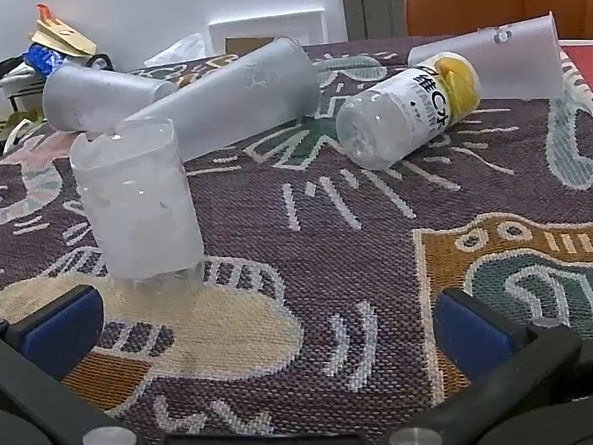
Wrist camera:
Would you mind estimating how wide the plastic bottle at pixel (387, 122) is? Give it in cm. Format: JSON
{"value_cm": 5.9}
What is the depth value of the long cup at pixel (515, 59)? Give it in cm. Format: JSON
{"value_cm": 43.5}
